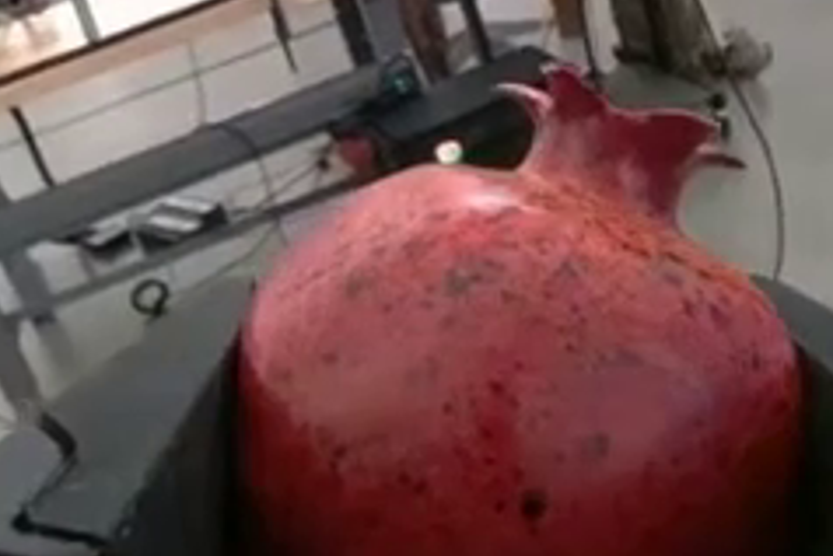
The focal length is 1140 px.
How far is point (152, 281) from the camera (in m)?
3.171
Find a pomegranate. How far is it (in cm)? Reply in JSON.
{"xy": [519, 372], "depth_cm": 7.6}
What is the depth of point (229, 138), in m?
2.750
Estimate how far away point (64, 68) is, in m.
2.603
